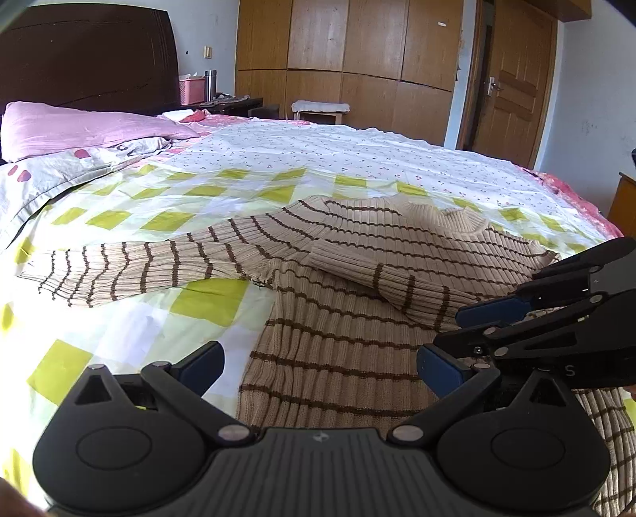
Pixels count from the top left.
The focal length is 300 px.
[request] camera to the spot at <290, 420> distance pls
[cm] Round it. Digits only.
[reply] 16
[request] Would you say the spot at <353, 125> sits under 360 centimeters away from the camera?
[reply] yes
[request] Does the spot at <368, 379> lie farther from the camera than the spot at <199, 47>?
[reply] no
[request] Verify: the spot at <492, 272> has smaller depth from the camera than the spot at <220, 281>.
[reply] no
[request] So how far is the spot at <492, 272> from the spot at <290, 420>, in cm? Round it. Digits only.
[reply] 27
